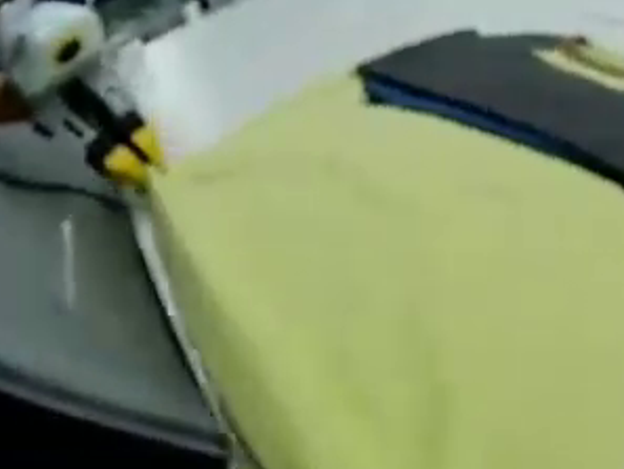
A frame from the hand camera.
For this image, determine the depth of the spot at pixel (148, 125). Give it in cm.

The spot at pixel (148, 125) sits 33.3 cm from the camera.

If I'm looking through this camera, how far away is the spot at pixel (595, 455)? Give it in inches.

The z-distance from the camera to the spot at pixel (595, 455) is 3.7 in.

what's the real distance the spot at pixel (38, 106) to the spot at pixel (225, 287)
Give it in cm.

The distance separating the spot at pixel (38, 106) and the spot at pixel (225, 287) is roughly 24.0 cm.

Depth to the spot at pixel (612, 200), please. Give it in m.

The z-distance from the camera to the spot at pixel (612, 200) is 0.168 m.

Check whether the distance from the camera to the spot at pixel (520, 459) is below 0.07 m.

Nope

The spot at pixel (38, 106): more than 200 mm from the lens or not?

Yep

